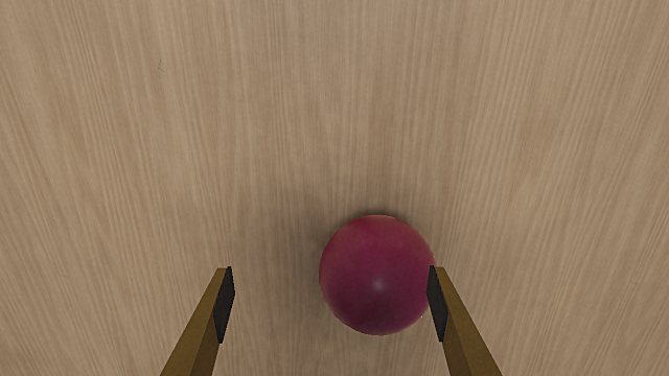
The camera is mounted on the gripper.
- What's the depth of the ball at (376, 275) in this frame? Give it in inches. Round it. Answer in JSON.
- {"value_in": 9}
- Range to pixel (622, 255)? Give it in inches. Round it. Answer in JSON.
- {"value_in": 11}
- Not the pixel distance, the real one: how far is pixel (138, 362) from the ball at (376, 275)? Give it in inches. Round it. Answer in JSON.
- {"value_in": 9}
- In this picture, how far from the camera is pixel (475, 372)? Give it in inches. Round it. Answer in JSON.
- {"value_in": 4}
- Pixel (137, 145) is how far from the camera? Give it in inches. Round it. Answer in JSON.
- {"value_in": 10}
